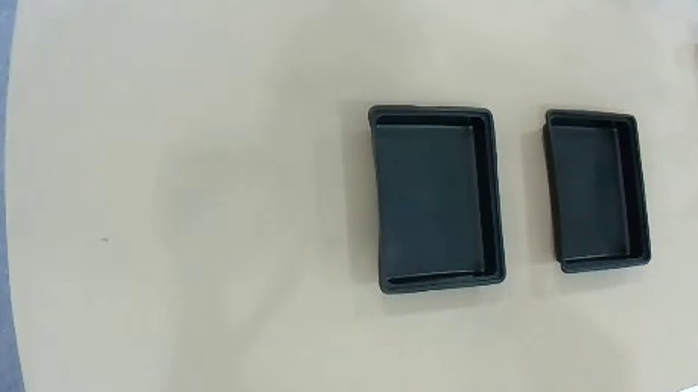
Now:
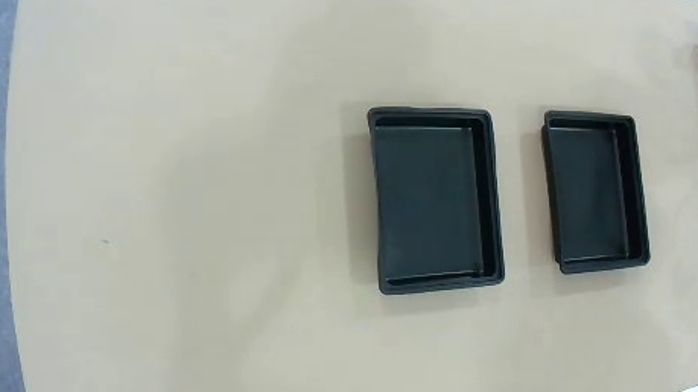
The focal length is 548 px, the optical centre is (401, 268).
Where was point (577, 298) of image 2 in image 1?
[577, 297]
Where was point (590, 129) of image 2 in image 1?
[592, 128]
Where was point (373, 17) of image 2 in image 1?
[373, 15]
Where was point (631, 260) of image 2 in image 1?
[632, 259]
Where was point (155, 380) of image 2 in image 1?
[155, 380]
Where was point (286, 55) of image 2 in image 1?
[286, 53]
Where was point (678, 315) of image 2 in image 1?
[679, 314]
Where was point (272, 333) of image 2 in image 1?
[272, 332]
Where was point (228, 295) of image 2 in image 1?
[228, 294]
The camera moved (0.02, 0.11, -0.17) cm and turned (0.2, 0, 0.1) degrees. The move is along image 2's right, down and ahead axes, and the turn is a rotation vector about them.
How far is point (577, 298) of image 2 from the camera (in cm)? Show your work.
Same point in image 1: (577, 297)
Lens distortion: too large to triangulate
Depth by eye ≈ 64.5 cm
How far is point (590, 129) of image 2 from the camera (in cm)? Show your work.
Same point in image 1: (592, 128)
Lens distortion: too large to triangulate
Depth by eye ≈ 65.0 cm
